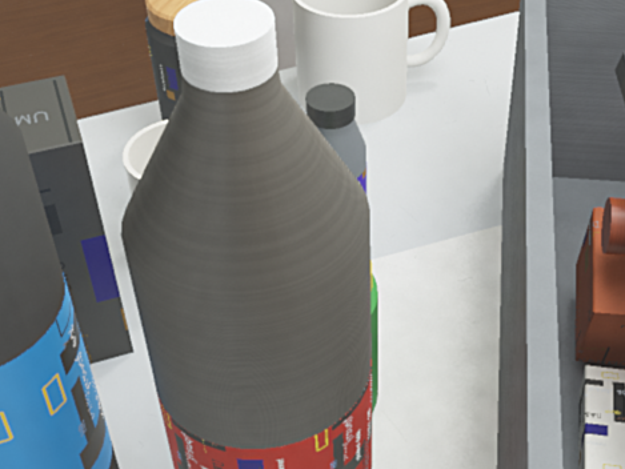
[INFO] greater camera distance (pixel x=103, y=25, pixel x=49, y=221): Pixel x=103, y=25
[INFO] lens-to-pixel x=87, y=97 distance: 2.45 meters
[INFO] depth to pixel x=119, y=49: 2.61 meters
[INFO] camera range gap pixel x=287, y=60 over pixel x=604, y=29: 1.64 meters
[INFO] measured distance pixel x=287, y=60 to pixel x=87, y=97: 0.51 meters
